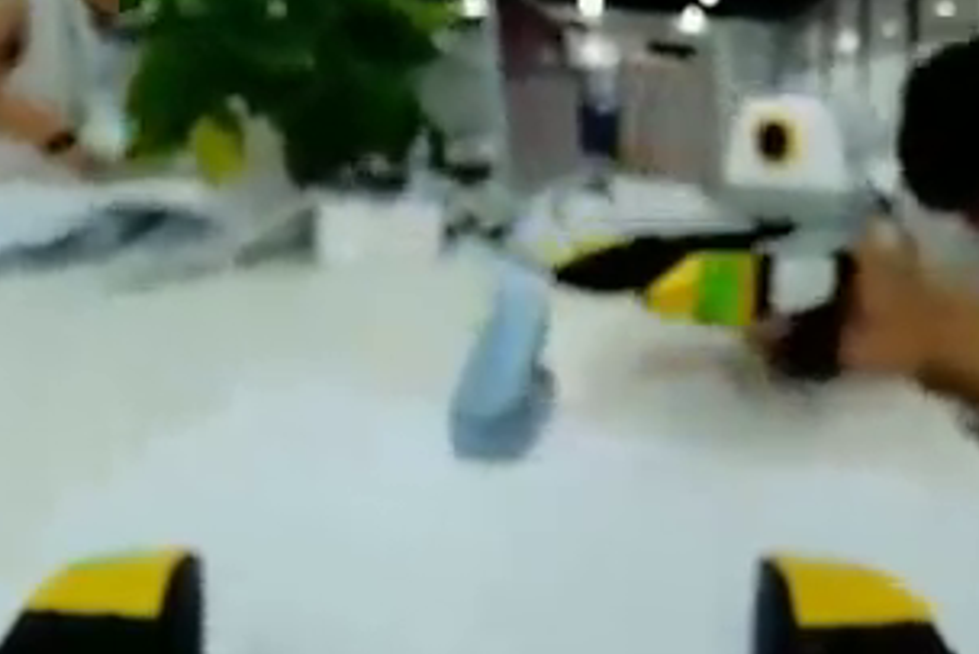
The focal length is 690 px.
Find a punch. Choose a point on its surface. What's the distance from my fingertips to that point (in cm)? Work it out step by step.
Where the fingertips would meet: at (489, 514), depth ≈ 12.4 cm
Punch: at (503, 359), depth ≈ 22.7 cm
Ahead = object depth − fingertip depth = 22.7 − 12.4 = 10.3 cm
Right of the fingertips ≈ 0.3 cm
Down from the fingertips ≈ -1.4 cm
Total distance = √(ahead² + right² + down²) = √(10.3² + 0.3² + (-1.4)²) = 10.4 cm
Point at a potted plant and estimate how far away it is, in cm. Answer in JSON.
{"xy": [297, 43], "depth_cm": 47.5}
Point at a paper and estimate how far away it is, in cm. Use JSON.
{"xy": [442, 642], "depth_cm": 14.3}
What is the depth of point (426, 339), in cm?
36.5
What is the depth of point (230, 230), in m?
0.571
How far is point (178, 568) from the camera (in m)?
0.094
